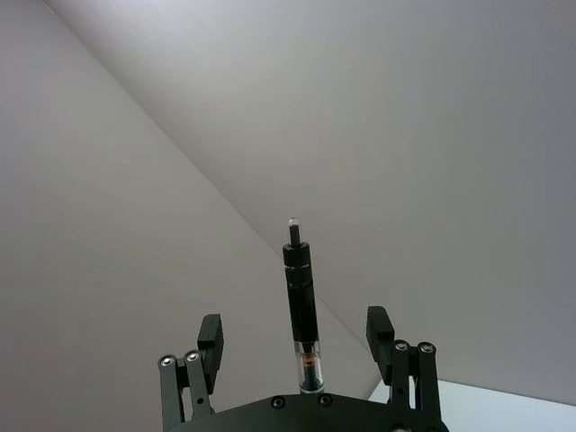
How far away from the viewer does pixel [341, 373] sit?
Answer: It's about 0.783 m away.
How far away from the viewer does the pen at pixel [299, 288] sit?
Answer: It's about 0.146 m away.
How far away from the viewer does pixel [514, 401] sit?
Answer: It's about 0.534 m away.
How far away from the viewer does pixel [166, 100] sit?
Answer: It's about 0.657 m away.
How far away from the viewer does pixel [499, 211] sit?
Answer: It's about 0.359 m away.
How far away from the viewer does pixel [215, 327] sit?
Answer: It's about 0.159 m away.
